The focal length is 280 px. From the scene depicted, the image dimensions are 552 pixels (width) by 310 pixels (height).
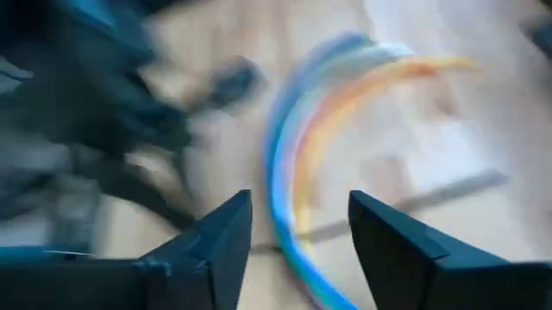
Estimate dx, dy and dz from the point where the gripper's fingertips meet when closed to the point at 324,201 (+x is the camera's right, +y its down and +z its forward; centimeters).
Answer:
(3.0, 2.0, 12.4)

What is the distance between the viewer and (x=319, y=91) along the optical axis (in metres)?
0.28

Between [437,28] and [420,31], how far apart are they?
15 millimetres

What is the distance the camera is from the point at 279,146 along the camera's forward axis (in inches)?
10.67

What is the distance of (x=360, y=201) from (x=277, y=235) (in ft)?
0.51

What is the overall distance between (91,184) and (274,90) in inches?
7.79

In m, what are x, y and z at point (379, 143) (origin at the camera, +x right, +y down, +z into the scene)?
(0.088, -0.011, 0.237)

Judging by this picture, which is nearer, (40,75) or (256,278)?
(40,75)

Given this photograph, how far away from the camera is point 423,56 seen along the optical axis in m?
0.25

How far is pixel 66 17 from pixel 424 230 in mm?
137

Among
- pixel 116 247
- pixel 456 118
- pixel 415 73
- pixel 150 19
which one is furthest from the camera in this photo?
pixel 150 19

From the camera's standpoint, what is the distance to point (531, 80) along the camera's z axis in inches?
8.40

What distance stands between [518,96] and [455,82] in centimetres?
4.4

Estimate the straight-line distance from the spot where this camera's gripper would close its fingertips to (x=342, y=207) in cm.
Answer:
12.7

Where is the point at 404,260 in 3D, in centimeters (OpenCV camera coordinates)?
(3.2, 2.6, 6.8)

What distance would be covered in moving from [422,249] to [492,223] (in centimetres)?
17.0

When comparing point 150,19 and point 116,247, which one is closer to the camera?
point 116,247

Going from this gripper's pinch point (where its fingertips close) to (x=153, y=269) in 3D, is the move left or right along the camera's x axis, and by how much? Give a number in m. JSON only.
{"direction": "left", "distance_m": 0.026}

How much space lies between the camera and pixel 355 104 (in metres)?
0.26

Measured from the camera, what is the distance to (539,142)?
0.20 meters

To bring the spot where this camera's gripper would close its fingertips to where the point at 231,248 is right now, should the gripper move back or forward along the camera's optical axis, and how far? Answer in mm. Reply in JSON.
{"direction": "back", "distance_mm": 37}

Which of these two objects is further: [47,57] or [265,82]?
[265,82]

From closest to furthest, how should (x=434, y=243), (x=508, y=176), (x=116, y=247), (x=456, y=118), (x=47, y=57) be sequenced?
1. (x=434, y=243)
2. (x=47, y=57)
3. (x=508, y=176)
4. (x=456, y=118)
5. (x=116, y=247)

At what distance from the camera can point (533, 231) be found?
0.582 feet

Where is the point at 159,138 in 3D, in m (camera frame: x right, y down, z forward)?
(-0.070, -0.011, 0.167)

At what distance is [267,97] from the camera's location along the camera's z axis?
30.2cm

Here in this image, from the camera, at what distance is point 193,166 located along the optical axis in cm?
30.0
